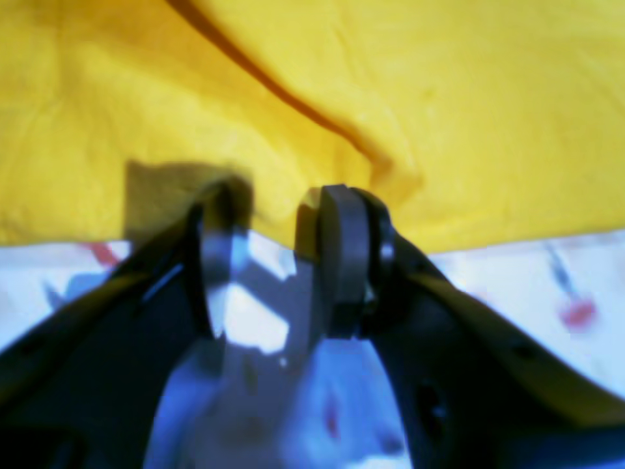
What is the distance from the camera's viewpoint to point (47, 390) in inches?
1.95

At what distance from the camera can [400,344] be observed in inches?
3.44

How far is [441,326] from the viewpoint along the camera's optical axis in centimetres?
7.3

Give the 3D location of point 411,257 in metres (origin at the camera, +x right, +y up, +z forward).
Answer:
(0.024, -0.006, 0.090)

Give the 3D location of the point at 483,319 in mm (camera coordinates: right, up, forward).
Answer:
(32, -16, 68)

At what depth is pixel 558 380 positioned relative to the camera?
0.055m

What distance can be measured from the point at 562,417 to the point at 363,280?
0.154ft

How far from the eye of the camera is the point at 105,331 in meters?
0.063

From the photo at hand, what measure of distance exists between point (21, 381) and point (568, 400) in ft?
0.257

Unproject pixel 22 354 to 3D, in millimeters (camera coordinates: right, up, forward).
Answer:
(-48, -20, 54)

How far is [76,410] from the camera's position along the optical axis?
55 mm

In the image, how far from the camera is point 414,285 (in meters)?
0.081

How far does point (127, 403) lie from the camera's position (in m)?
0.069

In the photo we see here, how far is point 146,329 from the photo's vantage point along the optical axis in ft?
0.248
